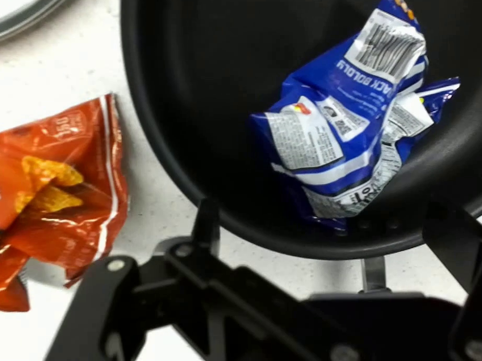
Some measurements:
In the real world, how wide is the blue wrapper?
Answer: The blue wrapper measures 12.1 cm across.
